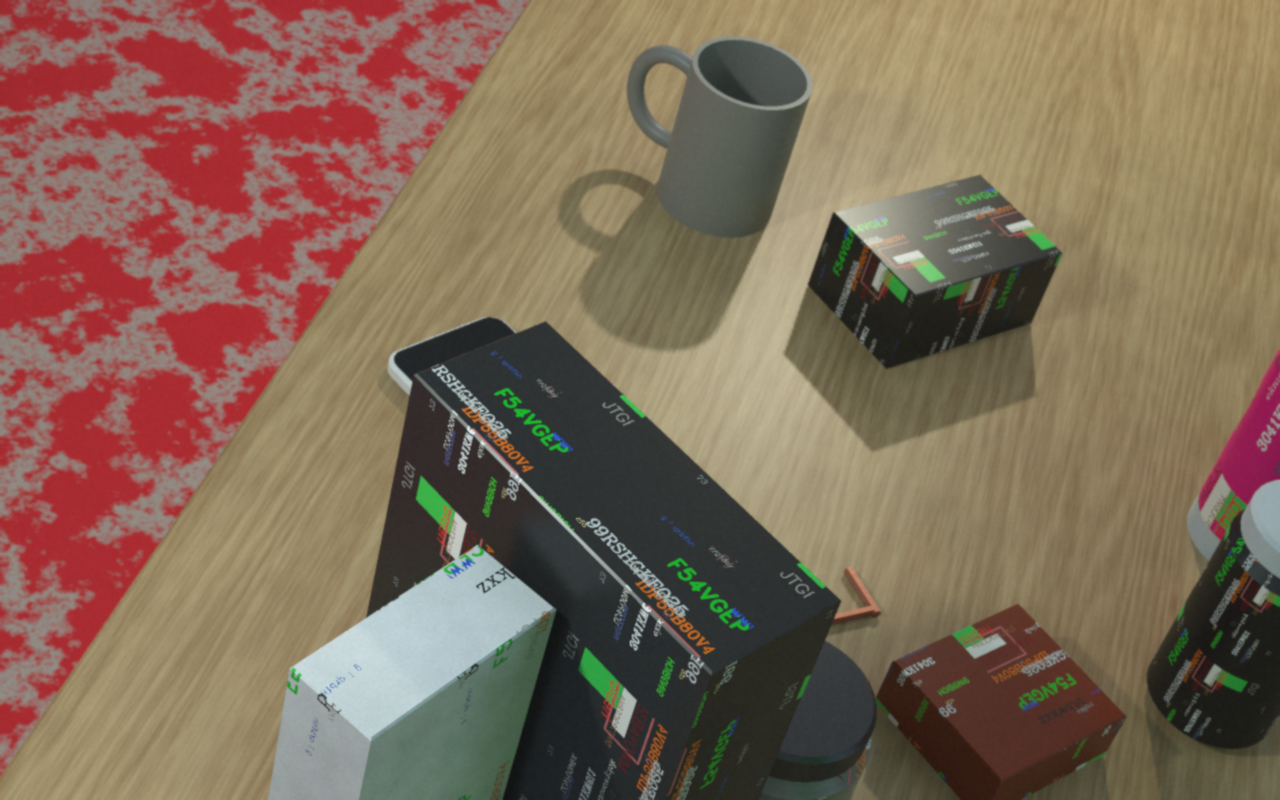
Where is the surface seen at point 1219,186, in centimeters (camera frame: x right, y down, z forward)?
(35.8, -13.2, 132.6)

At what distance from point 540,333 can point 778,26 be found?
2.052ft

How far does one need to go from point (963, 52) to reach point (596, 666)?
29.85 inches

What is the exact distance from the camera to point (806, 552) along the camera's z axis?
101.4cm

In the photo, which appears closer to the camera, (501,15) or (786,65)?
(786,65)

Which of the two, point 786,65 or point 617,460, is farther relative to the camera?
point 786,65

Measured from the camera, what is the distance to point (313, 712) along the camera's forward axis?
2.234 feet

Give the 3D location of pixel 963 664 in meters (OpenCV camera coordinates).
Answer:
(0.142, 0.116, 0.942)

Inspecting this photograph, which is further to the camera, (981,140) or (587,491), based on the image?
(981,140)

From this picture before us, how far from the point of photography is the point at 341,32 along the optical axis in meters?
2.509

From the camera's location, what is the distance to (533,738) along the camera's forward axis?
0.769 m

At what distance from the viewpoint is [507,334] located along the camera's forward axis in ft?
3.508

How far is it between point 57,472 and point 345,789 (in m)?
1.301

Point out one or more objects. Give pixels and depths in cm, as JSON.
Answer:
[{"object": "box", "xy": [621, 570], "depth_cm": 69.9}]

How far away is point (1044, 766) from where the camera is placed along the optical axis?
919mm

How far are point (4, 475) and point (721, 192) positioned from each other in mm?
974

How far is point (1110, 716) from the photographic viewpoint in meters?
0.938

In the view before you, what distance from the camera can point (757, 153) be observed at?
1142 mm
